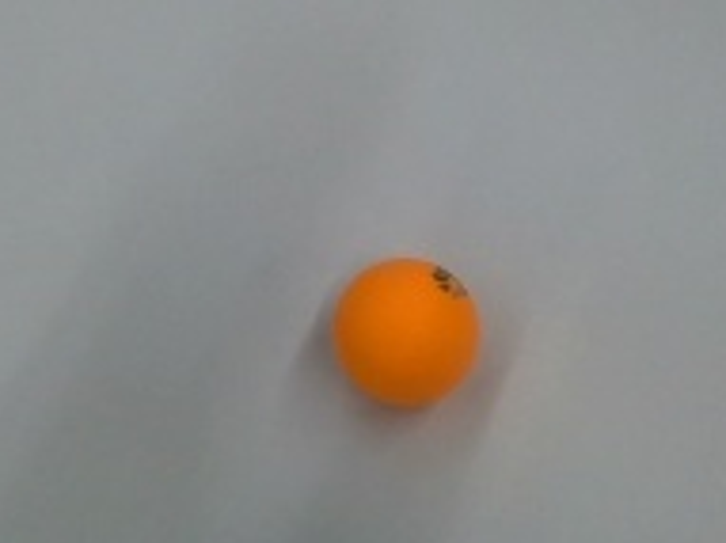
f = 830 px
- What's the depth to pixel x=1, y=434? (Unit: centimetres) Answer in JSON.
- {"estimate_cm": 26.1}
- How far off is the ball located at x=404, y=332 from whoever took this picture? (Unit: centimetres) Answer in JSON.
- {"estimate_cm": 22.0}
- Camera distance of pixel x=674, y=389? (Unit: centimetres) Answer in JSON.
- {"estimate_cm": 24.6}
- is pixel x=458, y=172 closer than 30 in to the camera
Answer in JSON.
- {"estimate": true}
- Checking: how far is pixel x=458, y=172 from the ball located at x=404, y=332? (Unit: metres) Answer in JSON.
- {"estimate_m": 0.080}
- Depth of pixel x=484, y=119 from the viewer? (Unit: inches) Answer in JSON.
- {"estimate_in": 11.3}
